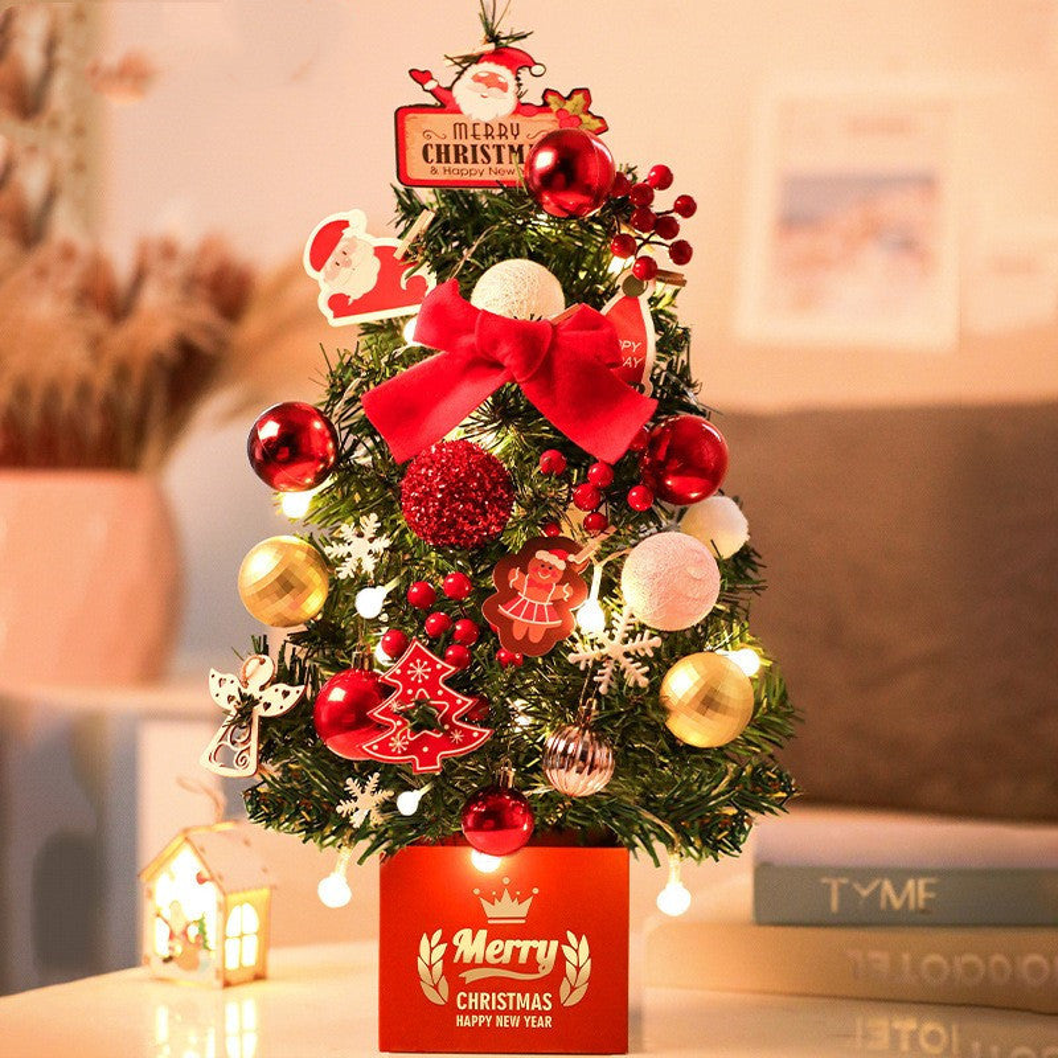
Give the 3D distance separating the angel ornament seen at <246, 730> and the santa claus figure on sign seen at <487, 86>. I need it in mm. 298 millimeters
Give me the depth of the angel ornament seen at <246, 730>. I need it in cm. 91.0 centimeters
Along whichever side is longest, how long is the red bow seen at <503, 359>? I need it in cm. 12.2 centimeters
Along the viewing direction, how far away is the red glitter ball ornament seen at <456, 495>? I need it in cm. 88.2 centimeters
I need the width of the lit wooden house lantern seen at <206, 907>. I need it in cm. 6.0 centimeters
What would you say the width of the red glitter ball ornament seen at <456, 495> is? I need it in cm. 4.7 centimeters
